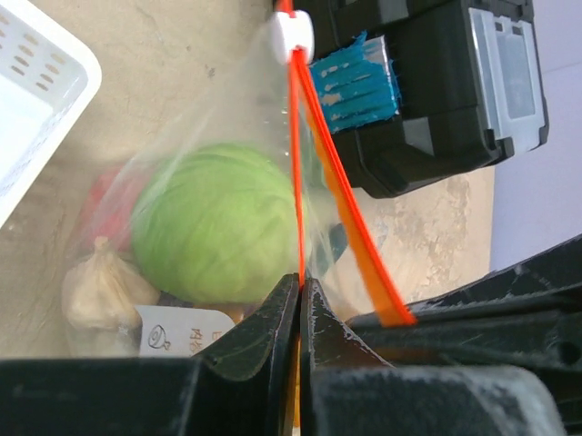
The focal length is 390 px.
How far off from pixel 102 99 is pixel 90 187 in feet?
0.23

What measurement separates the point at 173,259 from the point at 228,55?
0.26 m

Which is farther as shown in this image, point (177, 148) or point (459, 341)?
point (177, 148)

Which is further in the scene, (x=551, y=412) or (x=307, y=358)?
(x=307, y=358)

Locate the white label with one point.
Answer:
(180, 331)

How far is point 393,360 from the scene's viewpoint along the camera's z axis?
151mm

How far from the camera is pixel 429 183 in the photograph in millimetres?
371

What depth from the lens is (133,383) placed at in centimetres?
3.3

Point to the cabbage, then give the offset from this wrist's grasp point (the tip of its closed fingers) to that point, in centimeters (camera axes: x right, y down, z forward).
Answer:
[214, 222], offset (-4.3, -2.3, 5.4)

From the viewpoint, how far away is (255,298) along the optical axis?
0.679 feet

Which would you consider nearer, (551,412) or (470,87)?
(551,412)

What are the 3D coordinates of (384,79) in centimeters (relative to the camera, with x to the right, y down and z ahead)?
(7.7, -11.4, 31.6)

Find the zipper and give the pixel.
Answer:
[297, 173]

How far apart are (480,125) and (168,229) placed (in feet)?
0.78

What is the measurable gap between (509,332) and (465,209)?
611 millimetres

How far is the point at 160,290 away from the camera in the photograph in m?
0.22

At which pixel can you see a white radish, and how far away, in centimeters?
(98, 291), 21.7 centimeters

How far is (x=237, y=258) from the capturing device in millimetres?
202

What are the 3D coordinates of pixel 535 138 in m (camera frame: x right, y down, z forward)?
(0.234, -0.076, 0.357)

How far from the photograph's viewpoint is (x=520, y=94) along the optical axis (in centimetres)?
33.8

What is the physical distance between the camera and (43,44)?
22.9 centimetres
